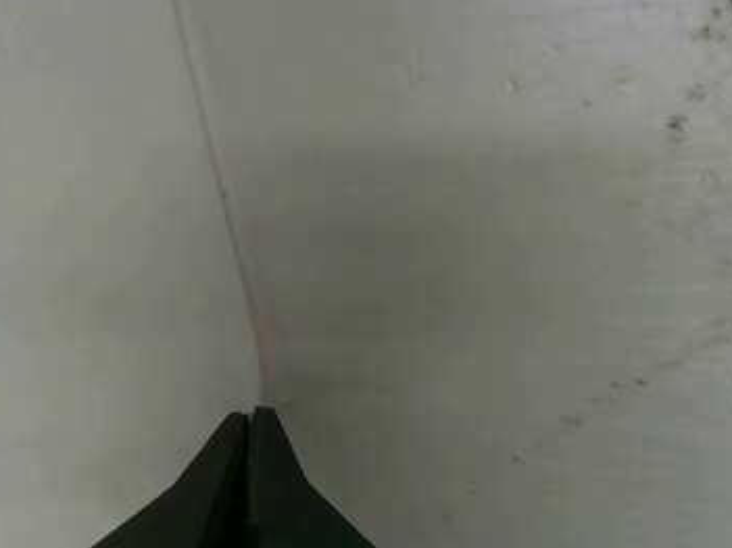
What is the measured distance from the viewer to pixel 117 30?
145 mm

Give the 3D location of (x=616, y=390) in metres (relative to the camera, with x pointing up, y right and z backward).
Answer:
(-0.019, 0.040, -0.137)

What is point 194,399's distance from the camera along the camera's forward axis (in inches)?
6.12

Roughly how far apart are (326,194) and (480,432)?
49mm

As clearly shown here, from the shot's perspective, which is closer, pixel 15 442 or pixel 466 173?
pixel 466 173

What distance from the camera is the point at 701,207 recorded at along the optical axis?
0.422 ft

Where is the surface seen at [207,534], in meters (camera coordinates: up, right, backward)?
(-0.029, -0.017, -0.088)

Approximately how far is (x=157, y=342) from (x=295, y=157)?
0.149 ft

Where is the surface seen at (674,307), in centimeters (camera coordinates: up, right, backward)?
(-0.5, 4.7, -13.2)

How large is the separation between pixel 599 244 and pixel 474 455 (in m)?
0.042

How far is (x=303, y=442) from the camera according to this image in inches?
5.97

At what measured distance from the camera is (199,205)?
14.7 centimetres

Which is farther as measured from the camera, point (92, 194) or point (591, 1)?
point (92, 194)

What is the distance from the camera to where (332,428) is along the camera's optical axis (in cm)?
15.0

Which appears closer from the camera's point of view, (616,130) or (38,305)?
(616,130)

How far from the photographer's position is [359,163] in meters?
0.139

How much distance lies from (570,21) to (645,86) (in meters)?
0.015

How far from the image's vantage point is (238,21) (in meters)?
0.139

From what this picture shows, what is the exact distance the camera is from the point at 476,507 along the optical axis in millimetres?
146

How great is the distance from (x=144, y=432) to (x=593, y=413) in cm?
8.5

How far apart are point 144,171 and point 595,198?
3.07 inches
